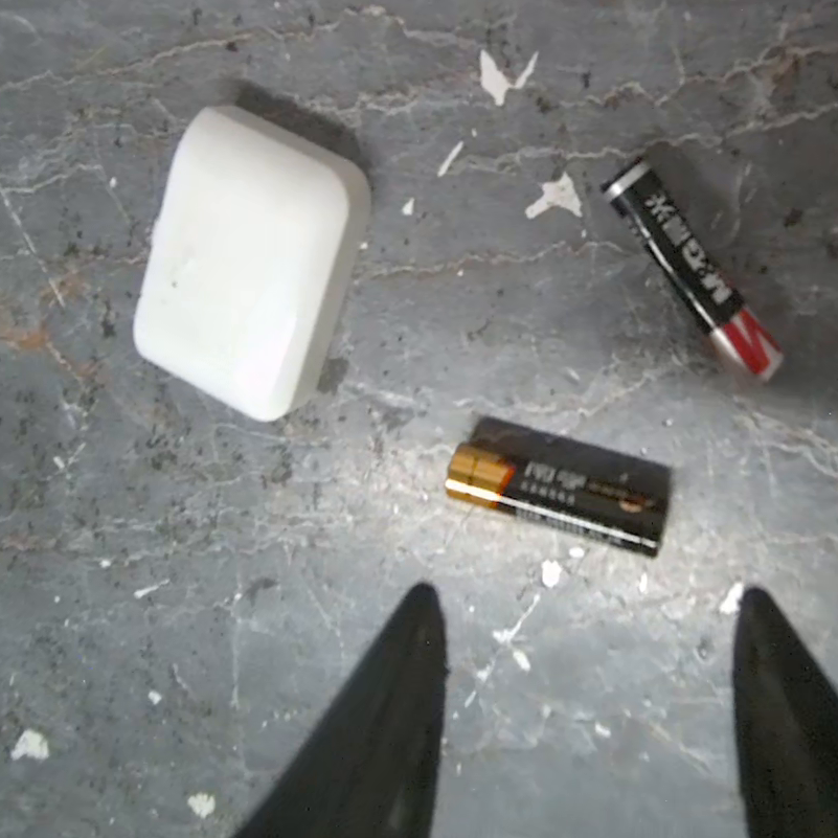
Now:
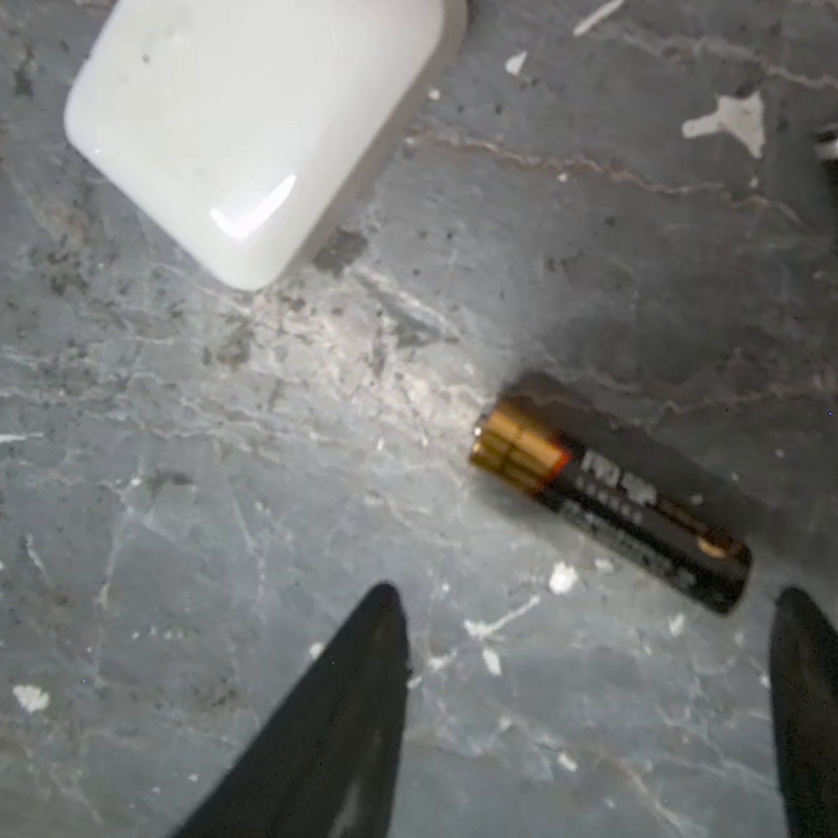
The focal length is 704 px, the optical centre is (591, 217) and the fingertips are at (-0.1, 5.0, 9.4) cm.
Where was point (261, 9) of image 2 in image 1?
[236, 229]
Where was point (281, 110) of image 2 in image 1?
[266, 289]
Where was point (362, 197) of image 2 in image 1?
[336, 331]
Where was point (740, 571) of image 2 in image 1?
[655, 518]
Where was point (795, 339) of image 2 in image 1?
[649, 334]
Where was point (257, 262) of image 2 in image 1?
[276, 400]
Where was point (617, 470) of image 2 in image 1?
[553, 470]
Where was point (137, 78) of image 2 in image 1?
[172, 299]
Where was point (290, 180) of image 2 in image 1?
[286, 336]
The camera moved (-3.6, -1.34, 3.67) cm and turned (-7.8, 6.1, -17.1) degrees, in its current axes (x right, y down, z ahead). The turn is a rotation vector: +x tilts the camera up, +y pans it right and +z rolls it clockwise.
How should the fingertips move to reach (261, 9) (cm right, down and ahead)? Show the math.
Same point in image 1: (236, 229)
Lens distortion: small
Without the rotation = (236, 229) rotated by (7.8, -6.1, 17.1) degrees = (158, 6)
Shift in x = 158 - 261 = -103 px
Pixels from centre = 158 - 591 = -433 px
Depth = (focal length * move right - pixels from centre * move ahead) / shift = (704 * (-3.6) - (-433) * 3.67) / (-103) = (-2534.4 - (-1589.11)) / (-103) = -945.29 / (-103) = 9.2 cm
Right of the camera ~ -4.3 cm
Down from the camera ~ -2.5 cm
From the fingertips = (right, down, depth) - fingertips = (-4.3, -2.5, 9.2) - (-0.1, 5.0, 9.4) = (-4.2, -7.5, -0.2) cm
Is that point where the fingertips would close? no
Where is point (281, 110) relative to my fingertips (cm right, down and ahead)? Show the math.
Same point in image 1: (266, 289)
Lens distortion: small
Without the rotation = (266, 289) rotated by (7.8, -6.1, 17.1) degrees = (176, 79)
Shift in x = 176 - 281 = -105 px
Pixels from centre = 176 - 591 = -415 px
Depth = (focal length * move right - pixels from centre * move ahead) / shift = (704 * (-3.6) - (-415) * 3.67) / (-105) = (-2534.4 - (-1523.05)) / (-105) = -1011.35 / (-105) = 9.6 cm
Right of the camera = (x - centre x) * depth / focal length = (281 - 591) * 9.6 / 704 = -4.2 cm
Down from the camera = (y - centre y) * depth / focal length = (110 - 217) * 9.6 / 704 = -1.5 cm
From the fingertips = (right, down, depth) - fingertips = (-4.2, -1.5, 9.6) - (-0.1, 5.0, 9.4) = (-4.1, -6.5, 0.2) cm
Is that point where the fingertips would close? no
